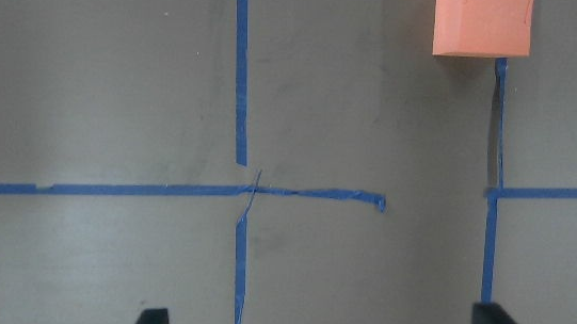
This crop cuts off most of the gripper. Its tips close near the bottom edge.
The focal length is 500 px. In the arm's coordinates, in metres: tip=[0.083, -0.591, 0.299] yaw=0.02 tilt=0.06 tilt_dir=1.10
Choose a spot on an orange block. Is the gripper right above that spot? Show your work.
Orange block: pixel (483, 10)
Spot straight below the gripper: (286, 185)
Error right in the picture: about 0.156 m
Error up in the picture: about 0.146 m
Picture right, in the arm's axes = (cos(yaw), sin(yaw)) = (cos(0.02), sin(0.02)) = (1.000, 0.020)
Picture up, in the arm's axes = (-sin(yaw), cos(yaw)) = (-0.020, 1.000)
Move = error right * picture right + error up * picture up = 0.156 * (1.000, 0.020) + 0.146 * (-0.020, 1.000) = (0.153, 0.149) m
Target = tip + move = (0.083, -0.591) + (0.153, 0.149) = (0.236, -0.442) m
Length of the move = sqrt(0.153^2 + 0.149^2) = 0.214 m
Lined up (within 0.02 m)? 0.214 >= 0.02, so no
